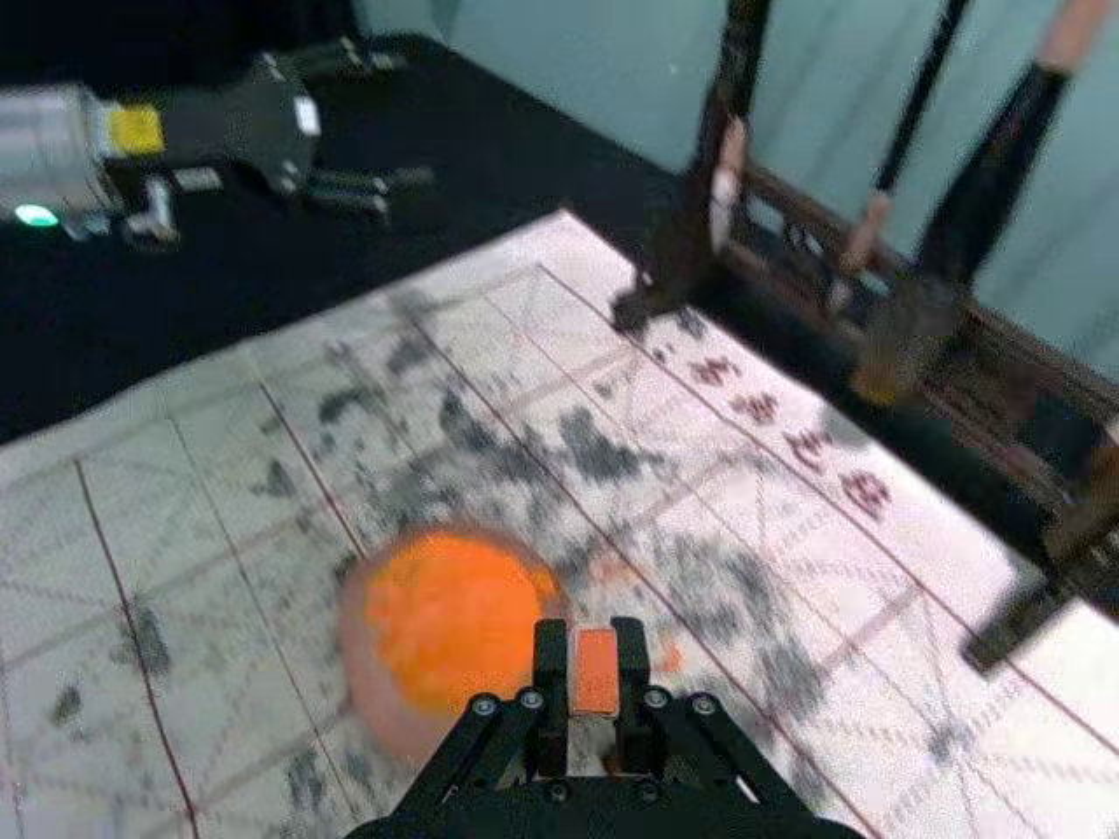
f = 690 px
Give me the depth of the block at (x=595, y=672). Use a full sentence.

Looking through the camera, the block at (x=595, y=672) is about 15.0 centimetres away.

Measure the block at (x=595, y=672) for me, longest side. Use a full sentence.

Measured end to end, the block at (x=595, y=672) is approximately 1.8 centimetres.

